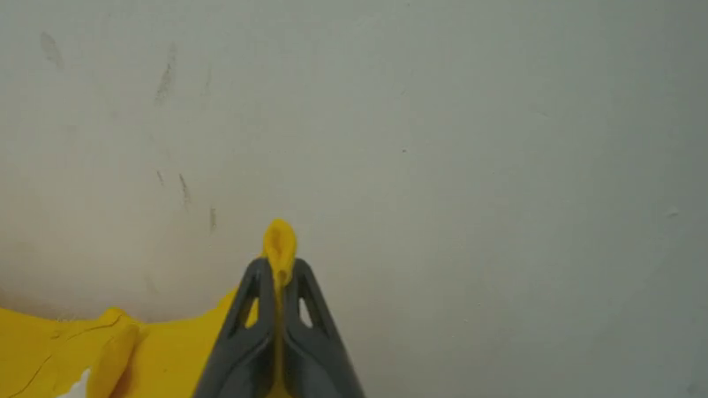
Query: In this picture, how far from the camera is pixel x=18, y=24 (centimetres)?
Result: 18 cm
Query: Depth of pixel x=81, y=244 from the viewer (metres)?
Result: 0.23 m
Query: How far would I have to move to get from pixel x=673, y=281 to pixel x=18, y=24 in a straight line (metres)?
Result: 0.30 m
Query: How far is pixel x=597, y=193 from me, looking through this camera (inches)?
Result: 7 in
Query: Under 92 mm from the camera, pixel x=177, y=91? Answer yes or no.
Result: no
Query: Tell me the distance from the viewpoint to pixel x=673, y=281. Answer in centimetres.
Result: 19 cm
